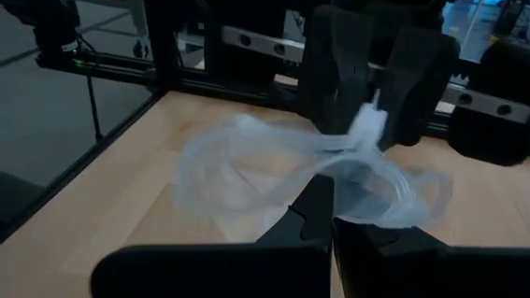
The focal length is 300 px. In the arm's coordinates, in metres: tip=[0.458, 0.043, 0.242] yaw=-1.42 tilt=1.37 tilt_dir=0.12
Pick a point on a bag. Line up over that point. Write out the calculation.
Bag: pixel (330, 171)
Where the gripper would land: (331, 182)
Offset right in the picture ≈ -0.003 m
Offset up in the picture ≈ -0.004 m
Picture right, in the arm's axes = (cos(yaw), sin(yaw)) = (cos(-1.42), sin(-1.42)) = (0.150, -0.989)
Picture up, in the arm's axes = (-sin(yaw), cos(yaw)) = (0.989, 0.150)
Move = offset right * picture right + offset up * picture up = -0.003 * (0.150, -0.989) + (-0.004) * (0.989, 0.150) = (-0.004, 0.002) m
New position = tip + move = (0.458, 0.043) + (-0.004, 0.002) = (0.454, 0.045) m
Distance to move = sqrt((-0.004)^2 + 0.002^2) = 0.004 m
Lined up before moving (within 0.02 m)? 0.004 < 0.02, so yes
